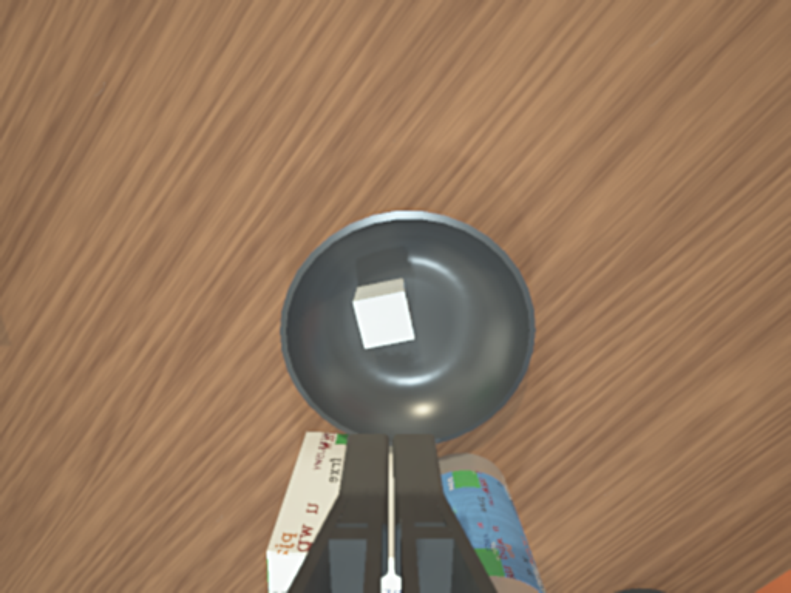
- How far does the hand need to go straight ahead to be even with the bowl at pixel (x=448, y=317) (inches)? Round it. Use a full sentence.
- Counting only the direction the gripper points, the bowl is ahead of the jaw tips by 5 inches.
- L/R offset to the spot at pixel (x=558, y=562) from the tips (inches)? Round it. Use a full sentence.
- The lateral move that lines the hand up with the spot at pixel (x=558, y=562) is 5 inches right.
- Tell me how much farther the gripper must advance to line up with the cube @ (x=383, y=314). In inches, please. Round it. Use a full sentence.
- Along the gripper's pointing direction, the cube @ (x=383, y=314) lies ahead of the fingertips by 4 inches.
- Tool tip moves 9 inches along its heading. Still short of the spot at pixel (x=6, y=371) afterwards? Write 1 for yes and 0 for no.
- 0
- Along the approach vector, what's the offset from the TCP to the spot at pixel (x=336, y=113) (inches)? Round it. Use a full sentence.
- The approach depth from the fingertips to the spot at pixel (x=336, y=113) is about 5 inches.
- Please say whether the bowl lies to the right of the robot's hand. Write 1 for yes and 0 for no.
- 1
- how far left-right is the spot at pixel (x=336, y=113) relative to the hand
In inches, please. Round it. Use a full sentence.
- Laterally, the spot at pixel (x=336, y=113) lies away from the gripper tips by 1 inch left.
